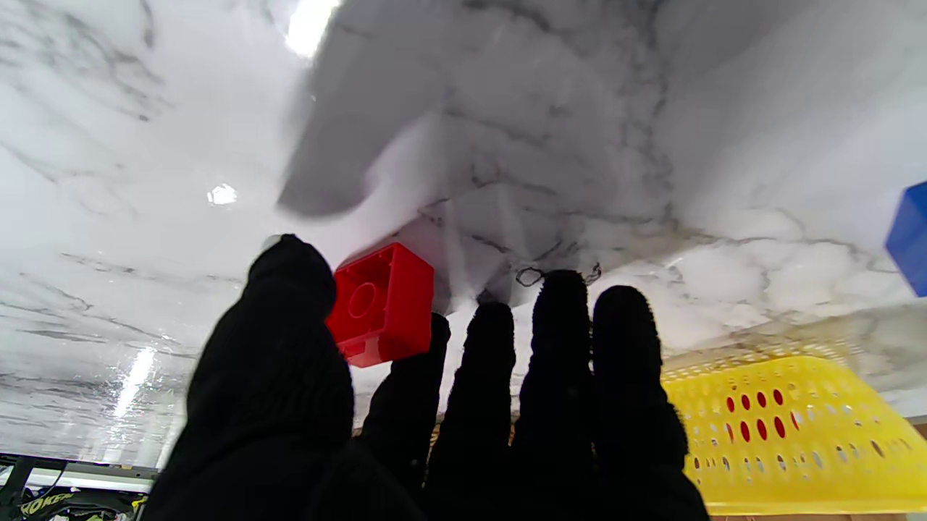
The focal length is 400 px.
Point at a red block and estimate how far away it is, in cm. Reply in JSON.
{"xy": [378, 323], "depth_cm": 12.3}
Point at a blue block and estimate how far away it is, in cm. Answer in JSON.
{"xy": [906, 244], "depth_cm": 11.1}
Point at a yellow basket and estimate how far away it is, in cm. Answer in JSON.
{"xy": [806, 449], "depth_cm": 16.3}
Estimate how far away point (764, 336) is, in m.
0.185
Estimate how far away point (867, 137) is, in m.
0.090
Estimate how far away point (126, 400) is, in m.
0.320
